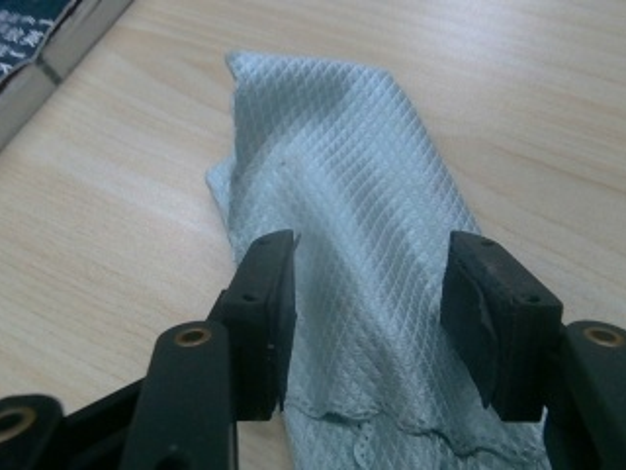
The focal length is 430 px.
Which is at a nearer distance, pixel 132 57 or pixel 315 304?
pixel 315 304

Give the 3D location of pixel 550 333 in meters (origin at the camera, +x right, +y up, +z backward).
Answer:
(0.037, -0.015, -0.064)

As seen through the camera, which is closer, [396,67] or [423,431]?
[423,431]

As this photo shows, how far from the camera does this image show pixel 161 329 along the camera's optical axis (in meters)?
0.125

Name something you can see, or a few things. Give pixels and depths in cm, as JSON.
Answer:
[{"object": "cloth", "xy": [339, 147], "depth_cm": 12.2}]

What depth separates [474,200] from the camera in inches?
5.21

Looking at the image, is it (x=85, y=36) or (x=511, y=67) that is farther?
(x=85, y=36)

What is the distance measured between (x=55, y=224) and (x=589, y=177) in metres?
0.176

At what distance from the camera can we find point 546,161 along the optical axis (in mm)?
137

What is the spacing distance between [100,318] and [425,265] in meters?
0.095

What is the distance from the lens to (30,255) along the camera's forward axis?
139 millimetres

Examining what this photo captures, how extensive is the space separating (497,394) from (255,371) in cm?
4.0

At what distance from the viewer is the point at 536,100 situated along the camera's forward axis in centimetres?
14.8

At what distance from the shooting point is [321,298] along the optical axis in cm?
10.1

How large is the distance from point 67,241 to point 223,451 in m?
0.119

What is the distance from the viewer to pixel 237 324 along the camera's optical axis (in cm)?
6.9

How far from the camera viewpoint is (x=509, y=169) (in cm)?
13.7

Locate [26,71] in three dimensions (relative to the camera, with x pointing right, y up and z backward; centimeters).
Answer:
(-10.6, 6.1, -16.2)
